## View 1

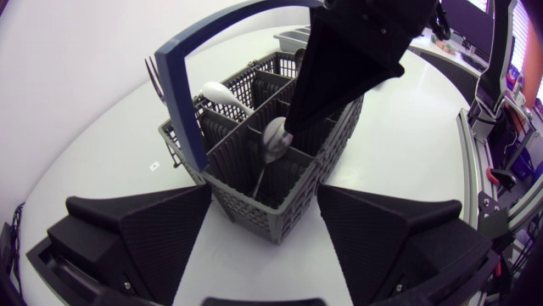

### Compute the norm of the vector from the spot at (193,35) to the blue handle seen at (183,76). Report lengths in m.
approximately 0.023 m

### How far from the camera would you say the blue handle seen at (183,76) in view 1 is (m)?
approximately 0.094 m

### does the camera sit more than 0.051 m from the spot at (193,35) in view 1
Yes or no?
yes

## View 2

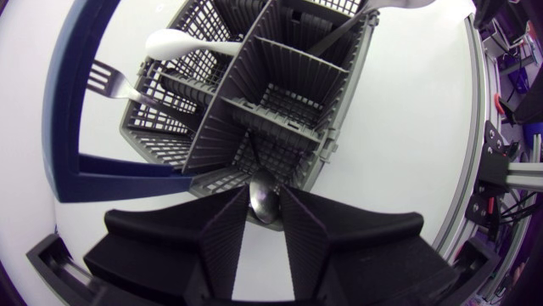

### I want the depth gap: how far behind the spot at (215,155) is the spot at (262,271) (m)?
approximately 0.049 m

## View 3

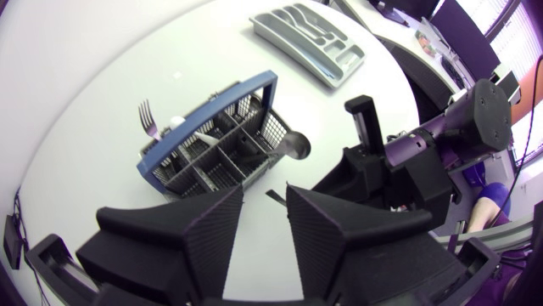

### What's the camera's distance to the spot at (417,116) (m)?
approximately 0.569 m

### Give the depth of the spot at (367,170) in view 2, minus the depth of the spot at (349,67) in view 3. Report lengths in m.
-0.373 m

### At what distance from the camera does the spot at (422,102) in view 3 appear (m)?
approximately 1.701 m

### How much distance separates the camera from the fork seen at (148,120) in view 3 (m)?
approximately 0.257 m

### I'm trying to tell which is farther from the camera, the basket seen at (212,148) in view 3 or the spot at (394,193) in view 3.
the basket seen at (212,148) in view 3

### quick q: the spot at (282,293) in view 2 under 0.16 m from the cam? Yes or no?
no

